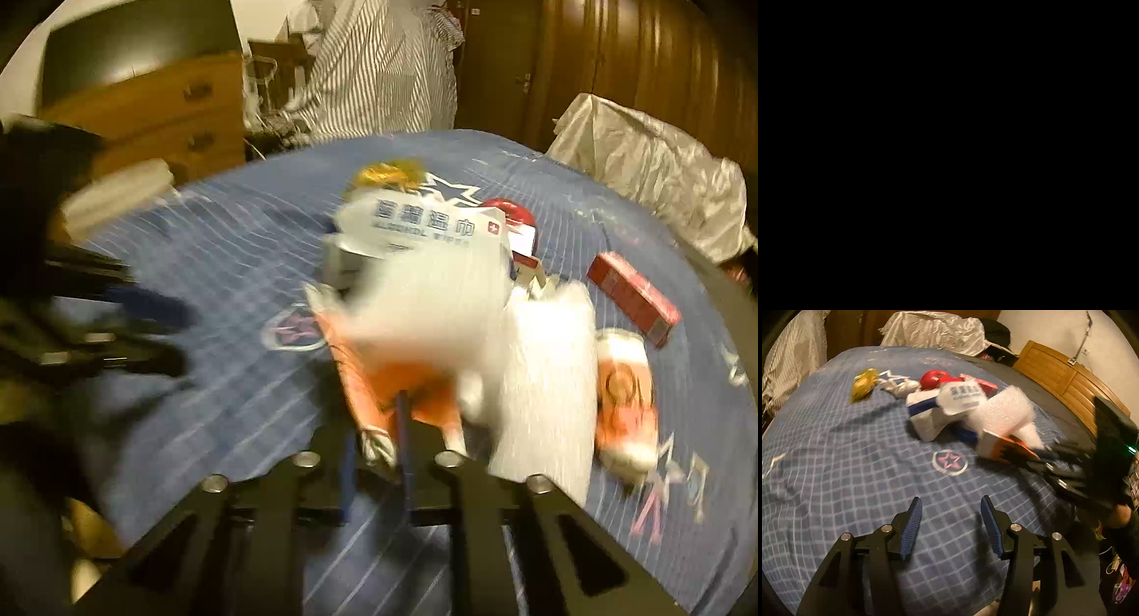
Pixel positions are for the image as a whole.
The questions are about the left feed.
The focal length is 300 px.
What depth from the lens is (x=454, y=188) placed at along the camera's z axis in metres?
0.405

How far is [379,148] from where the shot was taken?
520mm

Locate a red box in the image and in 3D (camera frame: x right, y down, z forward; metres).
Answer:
[633, 297], at (0.268, -0.016, 0.237)

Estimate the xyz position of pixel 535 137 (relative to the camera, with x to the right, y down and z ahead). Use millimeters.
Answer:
(1006, -1128, 1558)

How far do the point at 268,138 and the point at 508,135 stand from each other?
1.993m

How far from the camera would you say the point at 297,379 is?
150 millimetres

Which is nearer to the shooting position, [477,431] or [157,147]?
[477,431]

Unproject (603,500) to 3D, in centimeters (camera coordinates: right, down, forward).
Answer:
(12.3, 10.1, 10.5)

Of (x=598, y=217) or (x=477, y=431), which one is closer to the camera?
(x=477, y=431)

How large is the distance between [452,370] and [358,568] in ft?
0.305

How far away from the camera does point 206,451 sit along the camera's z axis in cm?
11.1

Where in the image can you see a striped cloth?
[377,61]

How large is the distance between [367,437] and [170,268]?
21.9 centimetres

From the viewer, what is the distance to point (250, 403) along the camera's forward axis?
13.5cm

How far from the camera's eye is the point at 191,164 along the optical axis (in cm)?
83.2

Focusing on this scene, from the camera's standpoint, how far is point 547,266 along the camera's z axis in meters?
0.275

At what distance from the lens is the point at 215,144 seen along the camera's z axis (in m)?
0.862

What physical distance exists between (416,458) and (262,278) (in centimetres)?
17.6

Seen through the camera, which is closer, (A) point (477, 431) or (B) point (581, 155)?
(A) point (477, 431)
